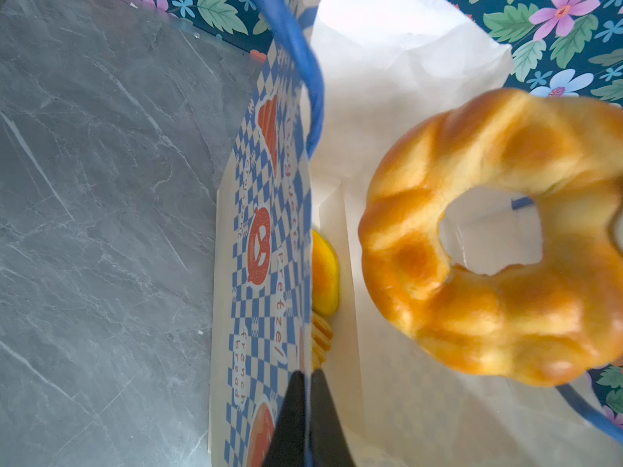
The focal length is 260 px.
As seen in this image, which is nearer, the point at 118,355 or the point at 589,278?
the point at 589,278

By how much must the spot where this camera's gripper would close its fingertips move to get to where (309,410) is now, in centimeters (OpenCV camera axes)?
(0.0, -0.5, -2.2)

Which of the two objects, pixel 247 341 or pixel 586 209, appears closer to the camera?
pixel 586 209

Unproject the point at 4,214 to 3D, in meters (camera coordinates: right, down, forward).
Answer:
(-0.303, -0.018, 0.258)

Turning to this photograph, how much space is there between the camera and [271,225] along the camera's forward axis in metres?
0.124

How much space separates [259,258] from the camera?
13.8 cm

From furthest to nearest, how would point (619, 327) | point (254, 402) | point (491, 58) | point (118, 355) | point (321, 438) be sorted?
point (118, 355) > point (491, 58) > point (254, 402) > point (619, 327) > point (321, 438)

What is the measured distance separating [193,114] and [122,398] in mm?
327

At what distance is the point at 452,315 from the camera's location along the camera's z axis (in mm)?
103

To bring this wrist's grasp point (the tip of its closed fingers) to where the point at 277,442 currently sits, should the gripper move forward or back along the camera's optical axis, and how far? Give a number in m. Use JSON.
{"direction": "back", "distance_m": 0.032}

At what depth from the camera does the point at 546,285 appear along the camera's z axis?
0.310 feet

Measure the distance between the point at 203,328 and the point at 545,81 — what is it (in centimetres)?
65.2

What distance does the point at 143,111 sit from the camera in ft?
1.114

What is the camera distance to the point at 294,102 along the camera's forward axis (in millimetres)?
99

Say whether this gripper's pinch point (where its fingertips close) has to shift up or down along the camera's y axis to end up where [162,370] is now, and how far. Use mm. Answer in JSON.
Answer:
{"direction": "down", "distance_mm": 83}

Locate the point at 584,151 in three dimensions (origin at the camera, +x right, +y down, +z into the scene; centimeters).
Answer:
(9.8, -2.8, 9.3)

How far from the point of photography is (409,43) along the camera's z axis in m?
0.149

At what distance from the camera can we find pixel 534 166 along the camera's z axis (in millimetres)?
99

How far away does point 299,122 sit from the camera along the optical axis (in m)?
0.094

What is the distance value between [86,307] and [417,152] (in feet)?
1.075

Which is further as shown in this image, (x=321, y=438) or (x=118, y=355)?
(x=118, y=355)

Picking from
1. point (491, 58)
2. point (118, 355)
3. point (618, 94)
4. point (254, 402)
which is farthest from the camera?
point (618, 94)

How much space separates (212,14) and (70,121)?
251 millimetres

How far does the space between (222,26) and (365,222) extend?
0.456m

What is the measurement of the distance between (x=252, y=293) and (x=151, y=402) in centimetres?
21.6

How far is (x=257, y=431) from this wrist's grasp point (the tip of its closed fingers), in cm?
5.5

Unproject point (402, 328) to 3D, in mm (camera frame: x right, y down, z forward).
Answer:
(39, 39, 112)
